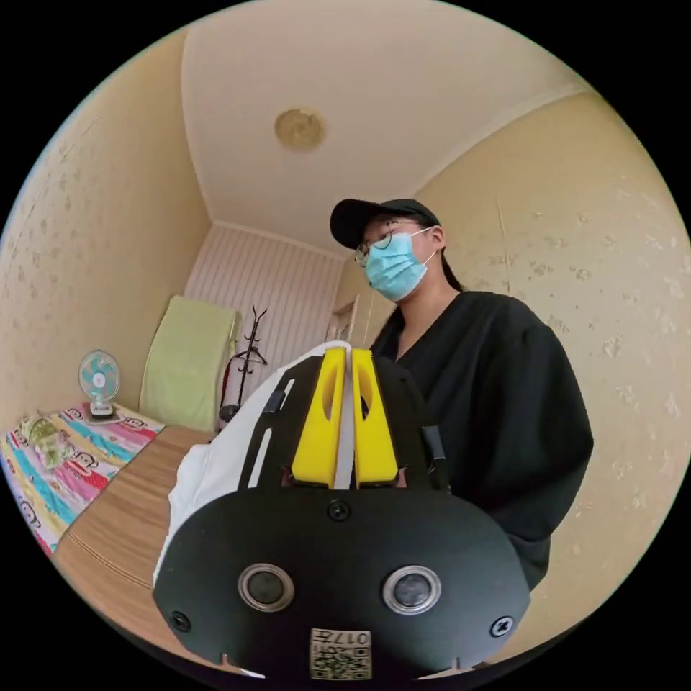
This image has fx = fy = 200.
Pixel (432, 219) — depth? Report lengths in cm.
32.2 cm.
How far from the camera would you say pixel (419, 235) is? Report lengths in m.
0.320 m.
